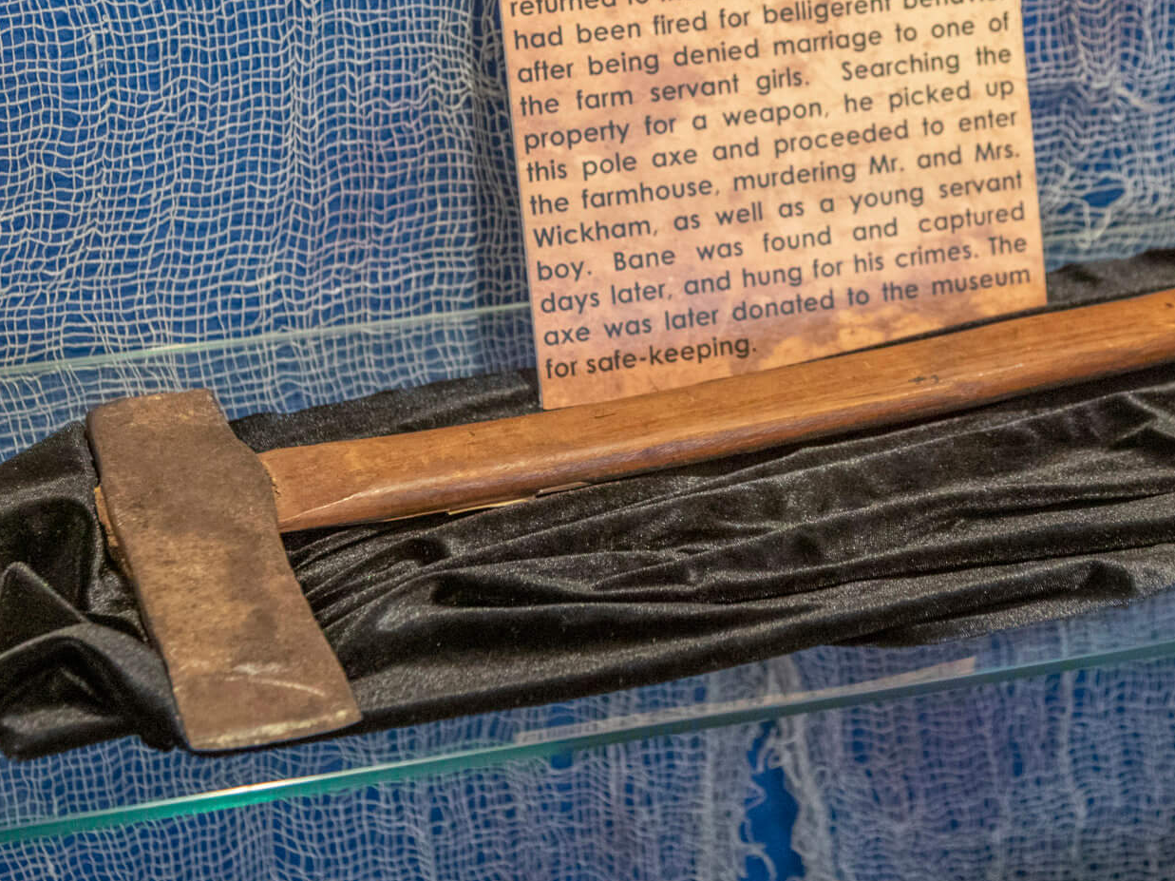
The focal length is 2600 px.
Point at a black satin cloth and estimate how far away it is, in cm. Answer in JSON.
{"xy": [739, 526], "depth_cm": 100.0}
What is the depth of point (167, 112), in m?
1.105
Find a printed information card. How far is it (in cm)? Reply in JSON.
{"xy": [754, 5], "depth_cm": 107.4}
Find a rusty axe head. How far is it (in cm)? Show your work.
Location: (214, 574)
Endpoints: (136, 396), (285, 737)
Span in the image = √((285 - 136)² + (737 - 396)²) = 372 px
True span ≈ 13.3 cm
Depth = focal length · true span / span in the image = 2600 · 13.3 / 372 = 93.0 cm
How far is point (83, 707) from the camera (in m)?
0.896
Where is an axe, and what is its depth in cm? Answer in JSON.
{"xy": [455, 469], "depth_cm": 100.3}
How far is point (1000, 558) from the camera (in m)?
0.990
